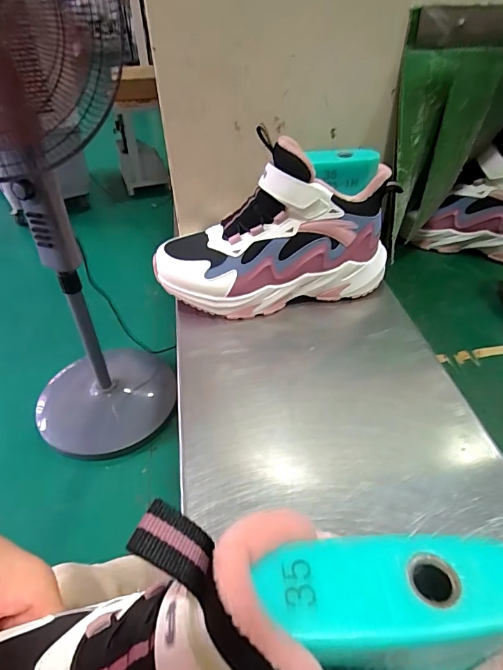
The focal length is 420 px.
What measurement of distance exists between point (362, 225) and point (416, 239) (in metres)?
0.198

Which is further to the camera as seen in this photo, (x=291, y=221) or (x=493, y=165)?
(x=493, y=165)

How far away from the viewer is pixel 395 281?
1.644 ft

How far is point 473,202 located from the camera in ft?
1.755

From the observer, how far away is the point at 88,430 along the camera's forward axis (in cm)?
123.0

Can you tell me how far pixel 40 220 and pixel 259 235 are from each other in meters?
0.685

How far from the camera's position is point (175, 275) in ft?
1.370

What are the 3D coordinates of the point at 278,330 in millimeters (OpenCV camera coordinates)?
(29, -5, 455)

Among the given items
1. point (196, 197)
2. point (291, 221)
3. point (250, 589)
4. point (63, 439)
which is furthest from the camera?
point (63, 439)

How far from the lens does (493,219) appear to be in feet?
1.735

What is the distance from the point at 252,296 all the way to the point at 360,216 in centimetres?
13.1

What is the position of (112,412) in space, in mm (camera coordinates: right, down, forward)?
(-412, 229, 1249)

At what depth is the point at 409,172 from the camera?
0.439 metres

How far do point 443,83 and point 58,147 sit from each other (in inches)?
25.19

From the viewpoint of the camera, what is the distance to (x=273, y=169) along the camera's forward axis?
15.17 inches

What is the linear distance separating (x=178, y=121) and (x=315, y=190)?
0.159 meters

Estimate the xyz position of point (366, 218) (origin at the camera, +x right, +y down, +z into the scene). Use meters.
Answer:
(0.112, -0.114, 0.411)

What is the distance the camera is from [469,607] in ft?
0.386

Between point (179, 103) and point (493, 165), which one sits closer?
point (179, 103)

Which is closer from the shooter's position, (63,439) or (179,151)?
(179,151)

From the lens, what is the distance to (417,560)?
128 millimetres

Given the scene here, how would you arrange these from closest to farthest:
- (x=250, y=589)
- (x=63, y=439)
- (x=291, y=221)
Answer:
(x=250, y=589), (x=291, y=221), (x=63, y=439)

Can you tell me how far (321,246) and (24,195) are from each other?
2.327 feet
